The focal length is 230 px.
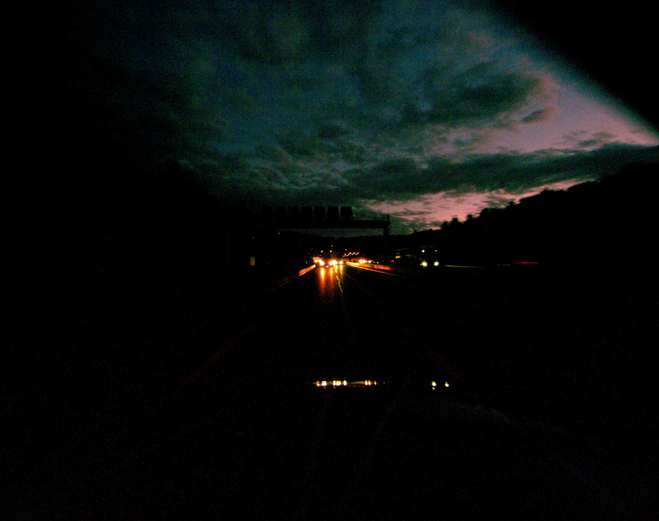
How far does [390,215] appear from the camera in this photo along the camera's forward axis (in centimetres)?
3080

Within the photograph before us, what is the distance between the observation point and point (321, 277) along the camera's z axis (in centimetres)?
2119

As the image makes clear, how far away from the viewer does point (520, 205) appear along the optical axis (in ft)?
161

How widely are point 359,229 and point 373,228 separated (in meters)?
1.96

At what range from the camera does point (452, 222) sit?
69567mm

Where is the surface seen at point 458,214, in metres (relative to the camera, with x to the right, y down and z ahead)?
(37.86, -14.34, 68.90)

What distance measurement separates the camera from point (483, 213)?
200 ft

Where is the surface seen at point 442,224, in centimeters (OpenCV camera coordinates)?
(3676, -1282, 7634)

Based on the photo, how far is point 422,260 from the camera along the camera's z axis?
39.2 meters

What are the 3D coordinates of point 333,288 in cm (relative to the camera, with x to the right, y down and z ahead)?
(15, 143, 1308)

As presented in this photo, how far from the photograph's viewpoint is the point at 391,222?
3073cm

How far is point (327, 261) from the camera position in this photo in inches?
1901

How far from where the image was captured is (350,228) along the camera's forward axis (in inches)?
1233

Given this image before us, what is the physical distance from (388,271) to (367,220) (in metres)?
10.8
